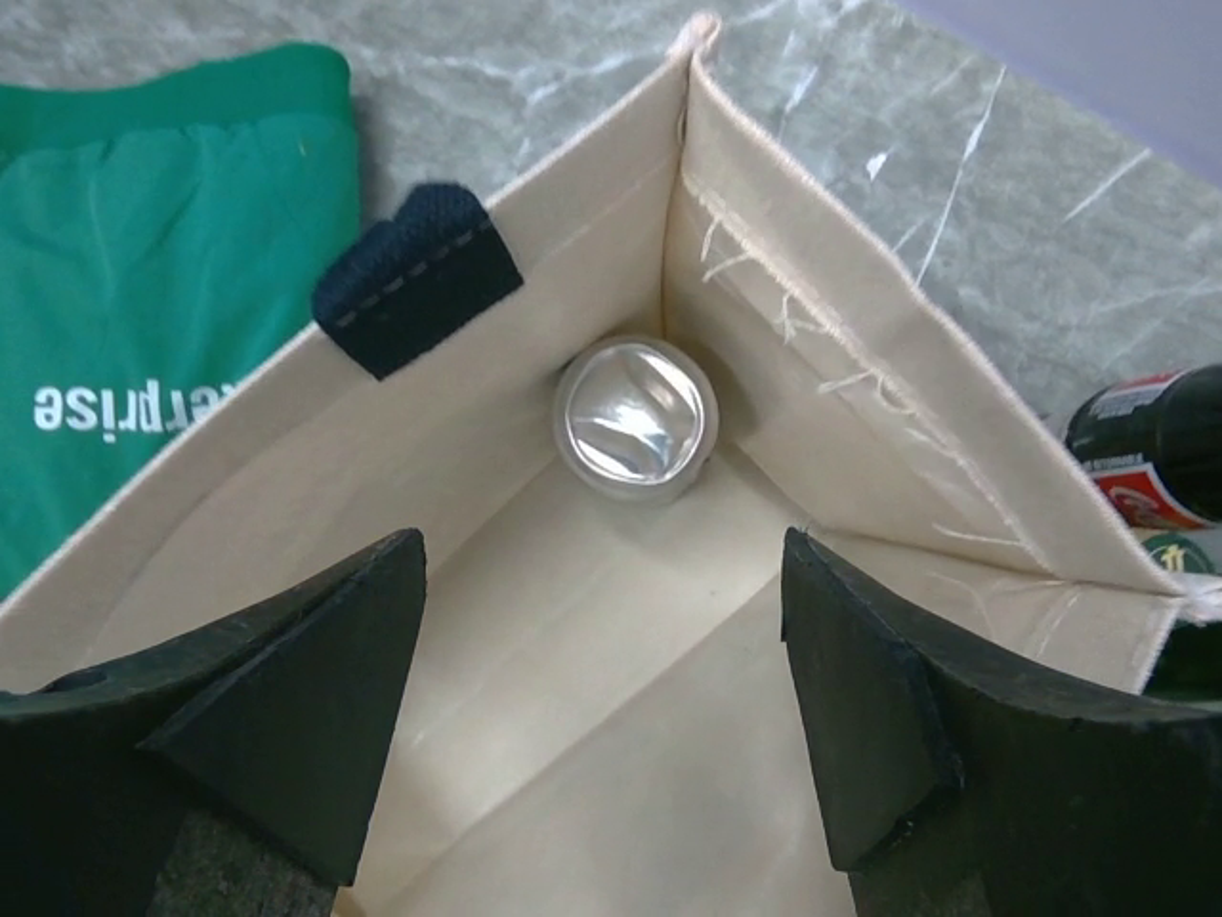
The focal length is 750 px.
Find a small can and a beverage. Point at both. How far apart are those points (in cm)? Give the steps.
Small can: at (634, 428), depth ≈ 24.6 cm
Beverage: at (1142, 438), depth ≈ 25.4 cm
Gap across the image ≈ 17.4 cm
Depth gap = 25.4 − 24.6 = 0.8 cm
Distance = √(gap across the image² + depth gap²) = √(17.4² + 0.8²) = 17.4 cm
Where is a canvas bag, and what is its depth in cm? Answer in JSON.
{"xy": [600, 753], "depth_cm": 35.4}
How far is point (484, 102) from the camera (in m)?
0.417
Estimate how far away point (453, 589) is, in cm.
38.3
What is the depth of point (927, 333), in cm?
14.4
